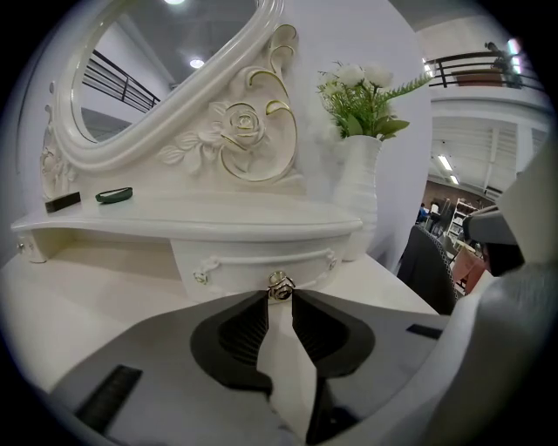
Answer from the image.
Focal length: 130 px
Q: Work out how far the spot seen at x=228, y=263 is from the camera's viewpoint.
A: 9.3 centimeters or so.
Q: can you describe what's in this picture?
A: a gripper is reaching toward the knob of a drawer on an ornate dressing table with a mirror and a vase of flowers.
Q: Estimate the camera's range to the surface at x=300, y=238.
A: Close to 9.6 centimeters.
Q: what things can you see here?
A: a dressing table with a drawer, a mirror, a vase of flowers, a dark green ring-shaped item, a small dark block, a chair and a gripper.
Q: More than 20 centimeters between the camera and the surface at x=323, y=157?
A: yes
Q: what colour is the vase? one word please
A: white
